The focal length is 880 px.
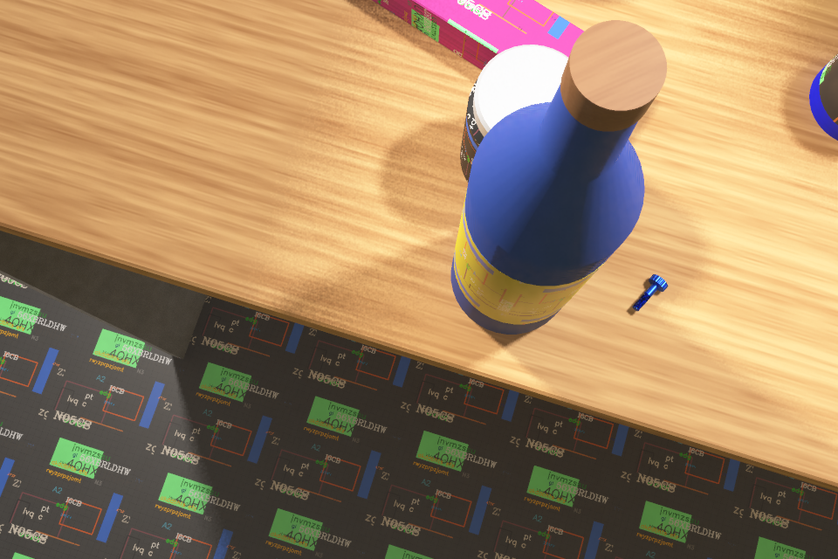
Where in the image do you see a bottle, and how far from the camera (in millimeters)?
(557, 184), 334 millimeters

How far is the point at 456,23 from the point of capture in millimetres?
564

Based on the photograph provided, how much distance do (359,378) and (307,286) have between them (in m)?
0.904

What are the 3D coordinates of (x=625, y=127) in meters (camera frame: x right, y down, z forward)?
(0.066, -0.049, 0.284)

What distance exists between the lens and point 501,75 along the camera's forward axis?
48.5cm

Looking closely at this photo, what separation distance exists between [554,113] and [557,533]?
3.958 feet

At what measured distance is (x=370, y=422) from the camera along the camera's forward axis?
56.59 inches

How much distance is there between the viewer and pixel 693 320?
56.0 centimetres

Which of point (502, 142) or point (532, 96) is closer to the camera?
point (502, 142)

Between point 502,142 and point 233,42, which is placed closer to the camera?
point 502,142

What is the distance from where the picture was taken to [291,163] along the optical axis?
1.901ft

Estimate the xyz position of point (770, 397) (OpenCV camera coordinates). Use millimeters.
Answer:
(219, 74, 550)

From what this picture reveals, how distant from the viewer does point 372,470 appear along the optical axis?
1.421 metres

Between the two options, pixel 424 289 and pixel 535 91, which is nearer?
pixel 535 91

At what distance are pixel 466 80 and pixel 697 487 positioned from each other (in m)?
1.038

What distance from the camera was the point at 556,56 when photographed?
19.20 inches

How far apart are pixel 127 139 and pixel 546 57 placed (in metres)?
0.280

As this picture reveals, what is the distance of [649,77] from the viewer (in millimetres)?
270
